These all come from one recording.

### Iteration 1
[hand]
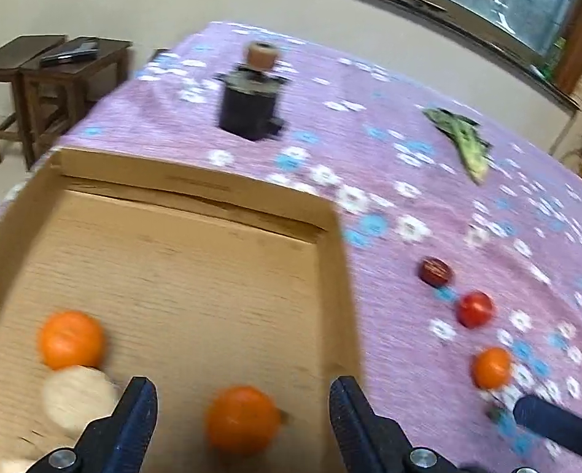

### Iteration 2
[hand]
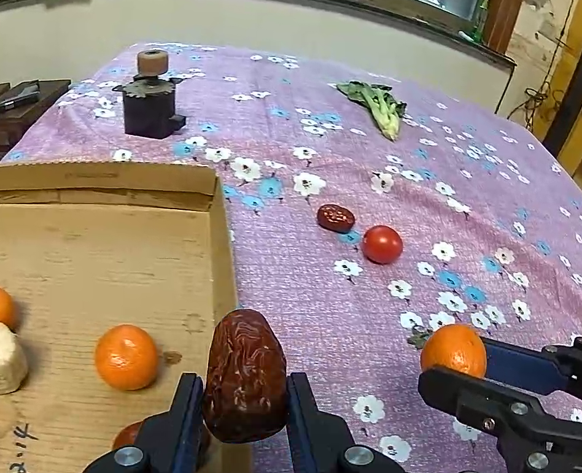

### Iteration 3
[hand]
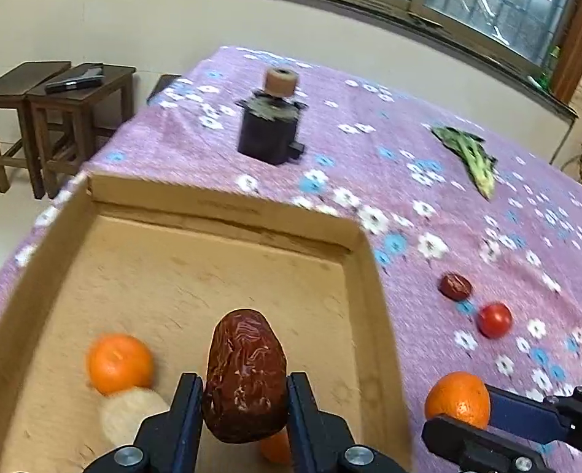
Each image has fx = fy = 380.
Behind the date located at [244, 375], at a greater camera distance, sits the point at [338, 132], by 0.373 m.
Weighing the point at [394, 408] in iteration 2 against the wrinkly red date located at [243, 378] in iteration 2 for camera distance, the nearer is the wrinkly red date located at [243, 378] in iteration 2.
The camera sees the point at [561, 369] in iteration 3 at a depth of 0.278 m.
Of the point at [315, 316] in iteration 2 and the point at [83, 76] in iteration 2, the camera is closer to the point at [315, 316] in iteration 2.
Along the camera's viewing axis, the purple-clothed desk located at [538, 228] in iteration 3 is 0.461 m out.
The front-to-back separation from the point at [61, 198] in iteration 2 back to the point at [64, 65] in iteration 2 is 0.921 m.
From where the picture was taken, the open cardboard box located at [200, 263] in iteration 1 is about 0.235 m away.
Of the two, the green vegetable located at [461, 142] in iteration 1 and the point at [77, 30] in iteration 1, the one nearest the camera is the green vegetable located at [461, 142] in iteration 1.
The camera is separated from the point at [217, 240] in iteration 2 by 0.258 m.
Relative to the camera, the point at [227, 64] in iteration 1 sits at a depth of 0.485 m.
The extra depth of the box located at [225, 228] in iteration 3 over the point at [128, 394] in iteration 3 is 0.131 m.
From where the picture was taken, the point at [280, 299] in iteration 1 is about 0.238 m away.
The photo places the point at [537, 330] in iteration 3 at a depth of 0.300 m.
